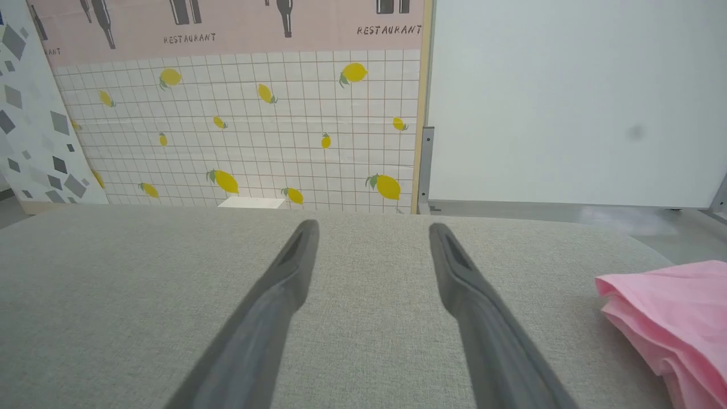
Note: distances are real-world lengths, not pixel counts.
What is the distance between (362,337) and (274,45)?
2.757ft

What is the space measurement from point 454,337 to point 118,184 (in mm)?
1384

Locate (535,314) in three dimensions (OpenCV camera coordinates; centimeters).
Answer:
(15.8, 10.2, 25.6)

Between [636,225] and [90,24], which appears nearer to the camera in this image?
[90,24]

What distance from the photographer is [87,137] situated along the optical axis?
1.01 meters

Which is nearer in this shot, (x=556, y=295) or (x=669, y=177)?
(x=556, y=295)

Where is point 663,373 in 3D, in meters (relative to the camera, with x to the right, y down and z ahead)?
(0.213, 0.121, 0.186)

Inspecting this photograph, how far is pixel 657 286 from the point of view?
229mm

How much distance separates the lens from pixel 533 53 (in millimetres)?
866

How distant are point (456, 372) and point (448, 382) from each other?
0.01 meters

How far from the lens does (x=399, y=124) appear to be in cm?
85.1

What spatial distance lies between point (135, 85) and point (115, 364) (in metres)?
1.02

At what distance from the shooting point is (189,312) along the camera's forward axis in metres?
0.26

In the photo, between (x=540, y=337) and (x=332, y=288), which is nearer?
(x=540, y=337)

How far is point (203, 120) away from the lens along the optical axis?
3.037 ft

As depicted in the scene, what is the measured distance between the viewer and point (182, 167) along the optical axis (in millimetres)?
1020

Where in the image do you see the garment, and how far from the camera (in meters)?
(676, 318), 0.198 meters

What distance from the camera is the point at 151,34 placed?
821 millimetres
